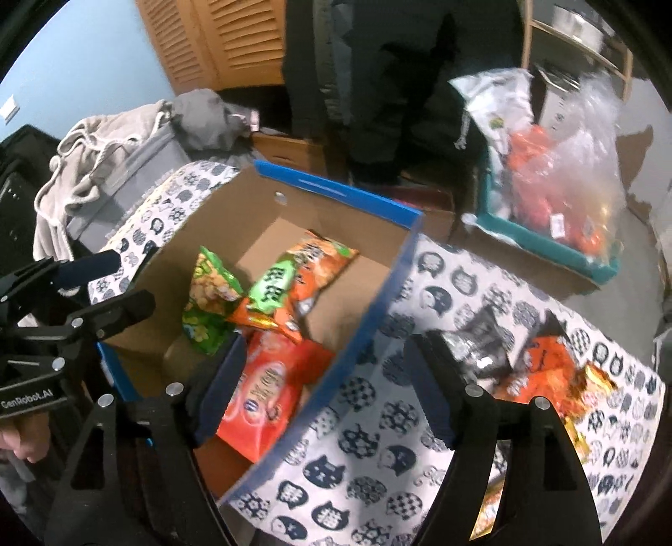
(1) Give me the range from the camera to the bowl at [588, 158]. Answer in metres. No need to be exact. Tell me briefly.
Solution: There isn't a bowl in this view.
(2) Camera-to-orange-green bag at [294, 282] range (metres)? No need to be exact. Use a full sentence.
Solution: The orange-green bag at [294, 282] has a depth from the camera of 0.27 m.
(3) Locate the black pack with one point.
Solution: [479, 336]
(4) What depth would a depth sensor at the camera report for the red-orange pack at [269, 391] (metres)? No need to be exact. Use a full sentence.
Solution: The camera's distance to the red-orange pack at [269, 391] comes out to 0.23 m.
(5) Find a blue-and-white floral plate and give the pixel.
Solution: I can't answer that: there isn't a blue-and-white floral plate in the photo.
